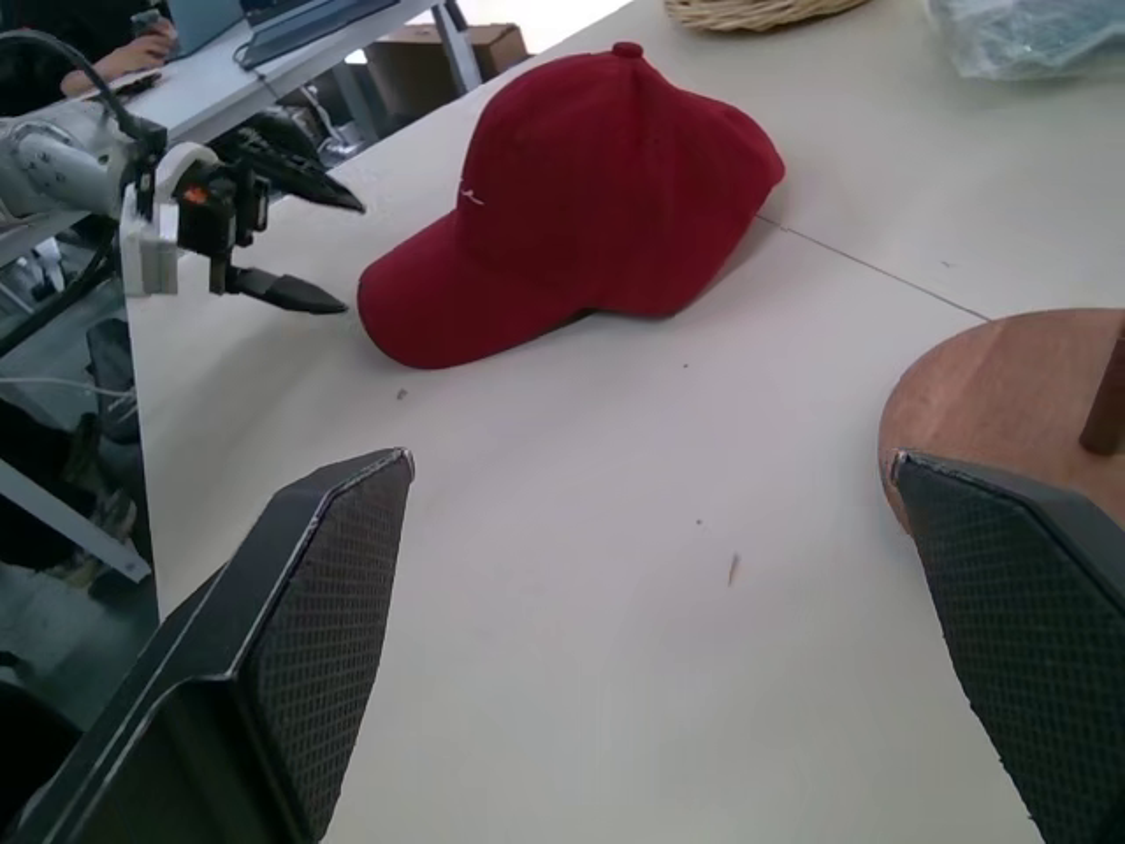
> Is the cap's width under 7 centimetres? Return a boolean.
false
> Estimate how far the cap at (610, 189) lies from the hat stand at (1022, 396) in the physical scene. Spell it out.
twenty-one centimetres
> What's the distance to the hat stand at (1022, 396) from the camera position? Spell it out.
twenty-seven centimetres
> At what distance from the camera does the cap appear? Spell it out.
thirty-six centimetres
